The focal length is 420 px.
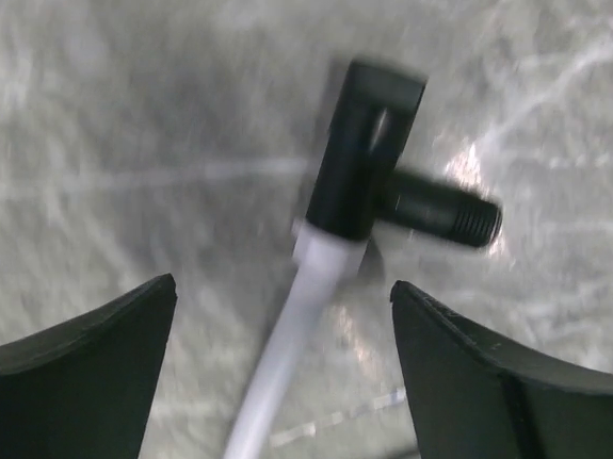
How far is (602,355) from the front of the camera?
0.558 ft

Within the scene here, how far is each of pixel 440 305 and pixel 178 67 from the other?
0.393ft

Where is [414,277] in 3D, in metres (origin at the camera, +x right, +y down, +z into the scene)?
(0.043, 0.019, 0.165)

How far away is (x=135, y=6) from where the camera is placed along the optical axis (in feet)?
0.475

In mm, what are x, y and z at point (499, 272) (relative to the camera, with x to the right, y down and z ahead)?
(75, 17, 163)

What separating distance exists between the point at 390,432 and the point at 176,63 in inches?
6.94

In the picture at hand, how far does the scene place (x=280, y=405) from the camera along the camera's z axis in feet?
0.602

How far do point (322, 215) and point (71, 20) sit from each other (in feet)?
0.370

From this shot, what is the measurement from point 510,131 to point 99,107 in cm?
15.0

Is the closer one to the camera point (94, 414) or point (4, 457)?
point (4, 457)

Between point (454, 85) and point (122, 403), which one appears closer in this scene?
point (122, 403)

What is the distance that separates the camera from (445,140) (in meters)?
0.151

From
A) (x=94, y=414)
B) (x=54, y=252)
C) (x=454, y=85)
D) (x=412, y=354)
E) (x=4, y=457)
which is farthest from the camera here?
(x=54, y=252)

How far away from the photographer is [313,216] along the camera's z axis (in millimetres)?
141

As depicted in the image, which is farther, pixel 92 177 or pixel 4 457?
pixel 92 177

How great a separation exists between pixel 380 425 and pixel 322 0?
172 mm

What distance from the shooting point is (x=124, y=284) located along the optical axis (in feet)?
0.565

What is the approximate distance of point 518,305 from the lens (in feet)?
0.545

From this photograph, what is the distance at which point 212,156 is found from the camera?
0.157m

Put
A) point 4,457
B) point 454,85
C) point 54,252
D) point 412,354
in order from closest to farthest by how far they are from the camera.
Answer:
point 4,457
point 412,354
point 454,85
point 54,252

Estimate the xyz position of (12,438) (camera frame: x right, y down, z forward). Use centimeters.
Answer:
(-4.8, 3.4, 6.5)

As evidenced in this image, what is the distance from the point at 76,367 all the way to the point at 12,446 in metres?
0.019

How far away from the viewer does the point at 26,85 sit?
0.503 ft
